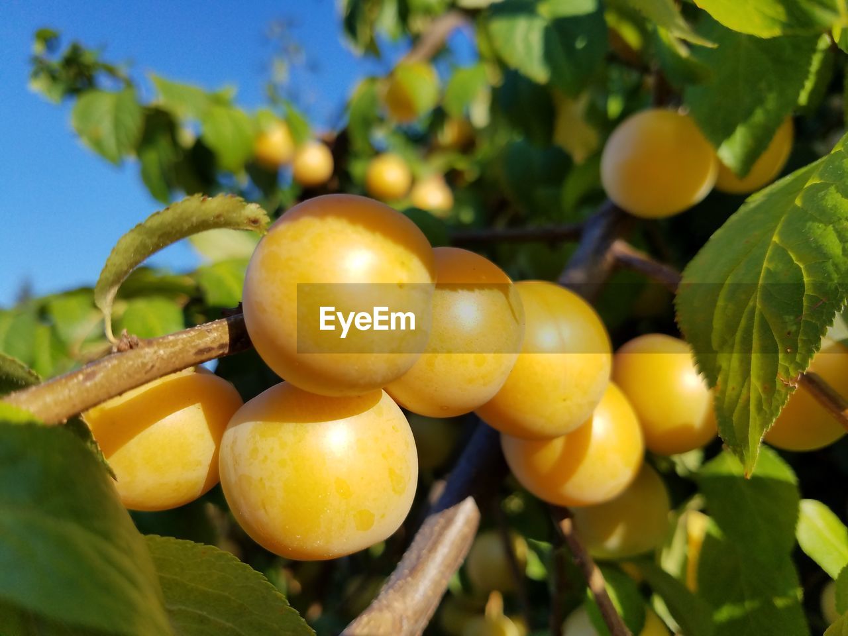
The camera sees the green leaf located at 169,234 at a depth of 12.1 centimetres.
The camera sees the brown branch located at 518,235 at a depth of 24.3 centimetres.
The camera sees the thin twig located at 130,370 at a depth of 10.6 centimetres.
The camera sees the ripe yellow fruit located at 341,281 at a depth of 10.9 centimetres.
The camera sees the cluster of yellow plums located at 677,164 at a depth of 19.5 centimetres.
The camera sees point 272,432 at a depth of 11.6 centimetres.
